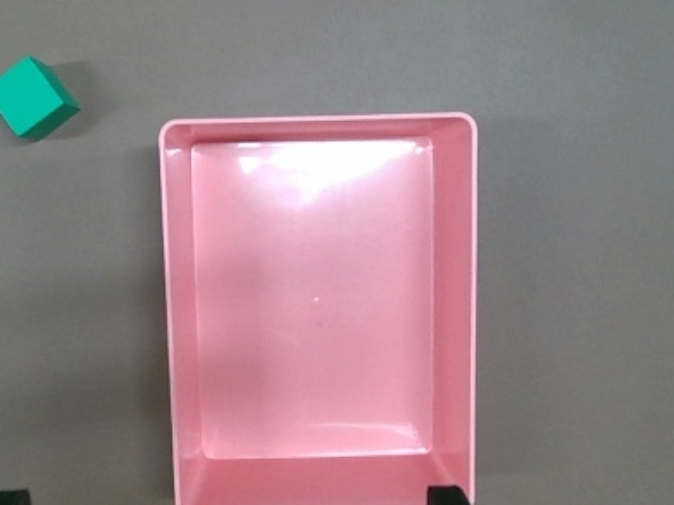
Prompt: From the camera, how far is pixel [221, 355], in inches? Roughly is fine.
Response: about 24 inches

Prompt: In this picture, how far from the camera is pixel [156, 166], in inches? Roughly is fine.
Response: about 23 inches

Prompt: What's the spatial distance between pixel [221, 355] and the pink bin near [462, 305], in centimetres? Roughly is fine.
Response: about 23 centimetres

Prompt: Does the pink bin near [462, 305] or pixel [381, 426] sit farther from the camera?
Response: pixel [381, 426]

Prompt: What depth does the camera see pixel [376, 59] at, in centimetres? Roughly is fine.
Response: about 60 centimetres

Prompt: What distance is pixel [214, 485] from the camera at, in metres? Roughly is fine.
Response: about 0.58 metres

